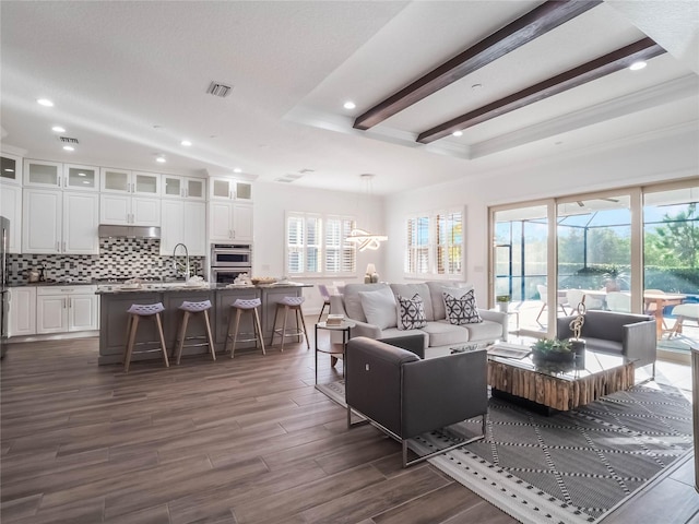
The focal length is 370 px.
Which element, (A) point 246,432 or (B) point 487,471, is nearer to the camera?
(B) point 487,471

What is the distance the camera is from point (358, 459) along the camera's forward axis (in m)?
2.41

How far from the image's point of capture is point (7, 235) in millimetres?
5027

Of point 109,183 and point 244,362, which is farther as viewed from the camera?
point 109,183

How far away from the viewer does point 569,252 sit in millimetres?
5941

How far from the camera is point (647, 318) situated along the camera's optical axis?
4.07m

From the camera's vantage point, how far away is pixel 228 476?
2234mm

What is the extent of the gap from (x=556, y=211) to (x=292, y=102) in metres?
4.59

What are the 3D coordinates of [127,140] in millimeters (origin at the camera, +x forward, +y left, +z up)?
(5324, 3189, 1747)

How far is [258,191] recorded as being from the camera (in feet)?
27.0

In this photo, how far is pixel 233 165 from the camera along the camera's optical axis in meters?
6.77

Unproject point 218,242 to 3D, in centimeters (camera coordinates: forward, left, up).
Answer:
(729, 256, 38)

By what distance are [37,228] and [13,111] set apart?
239 cm

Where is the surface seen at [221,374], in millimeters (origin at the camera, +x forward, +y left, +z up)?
(4250, 1470, -1295)

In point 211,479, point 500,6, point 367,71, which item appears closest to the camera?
point 211,479

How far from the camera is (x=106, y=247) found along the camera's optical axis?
266 inches

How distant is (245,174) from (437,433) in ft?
20.2

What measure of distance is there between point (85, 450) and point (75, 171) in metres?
5.56

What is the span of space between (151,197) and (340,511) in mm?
6628

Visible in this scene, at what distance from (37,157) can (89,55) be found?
4.10 metres

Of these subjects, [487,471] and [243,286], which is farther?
[243,286]

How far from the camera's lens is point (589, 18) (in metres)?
2.82

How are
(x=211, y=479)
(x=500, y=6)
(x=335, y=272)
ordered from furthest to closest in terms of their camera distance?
(x=335, y=272) > (x=500, y=6) > (x=211, y=479)
